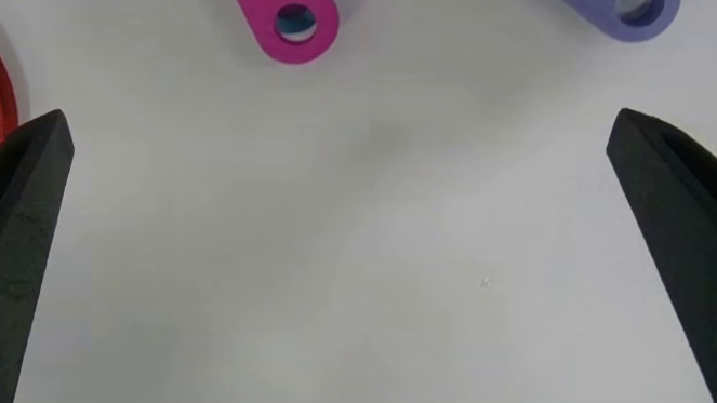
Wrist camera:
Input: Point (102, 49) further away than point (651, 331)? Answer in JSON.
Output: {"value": false}
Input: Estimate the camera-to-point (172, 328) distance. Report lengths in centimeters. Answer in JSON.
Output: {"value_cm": 21}
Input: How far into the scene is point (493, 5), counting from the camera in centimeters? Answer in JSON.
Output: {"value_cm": 16}
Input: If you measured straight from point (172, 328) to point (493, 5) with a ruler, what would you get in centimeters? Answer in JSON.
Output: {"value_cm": 13}
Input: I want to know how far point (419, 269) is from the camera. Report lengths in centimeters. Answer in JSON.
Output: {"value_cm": 20}
